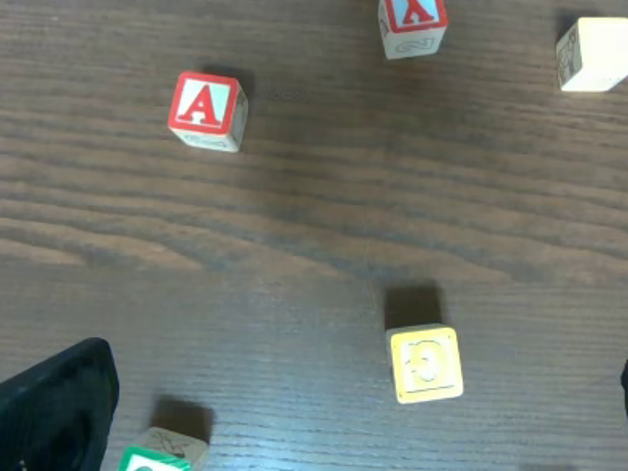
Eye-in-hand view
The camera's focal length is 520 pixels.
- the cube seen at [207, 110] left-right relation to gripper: left
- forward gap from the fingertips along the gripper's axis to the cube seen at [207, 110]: 169 millimeters
